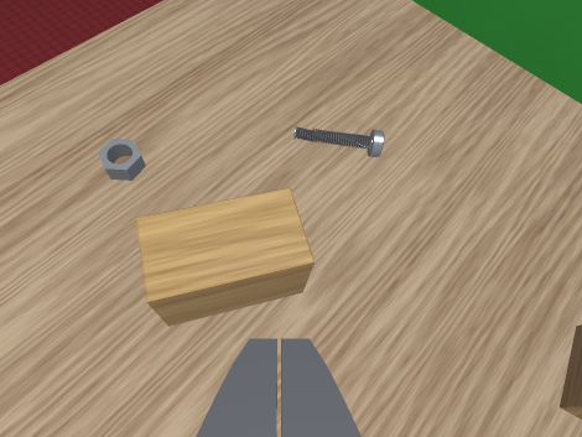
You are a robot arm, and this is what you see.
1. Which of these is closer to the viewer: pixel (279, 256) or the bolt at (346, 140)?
Pixel (279, 256)
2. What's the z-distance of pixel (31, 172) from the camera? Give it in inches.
8.0 in
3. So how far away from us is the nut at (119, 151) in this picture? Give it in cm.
21.0 cm
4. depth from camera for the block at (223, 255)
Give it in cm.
14.8 cm
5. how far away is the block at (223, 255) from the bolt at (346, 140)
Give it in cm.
10.9 cm
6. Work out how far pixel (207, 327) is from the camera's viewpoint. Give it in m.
0.176 m
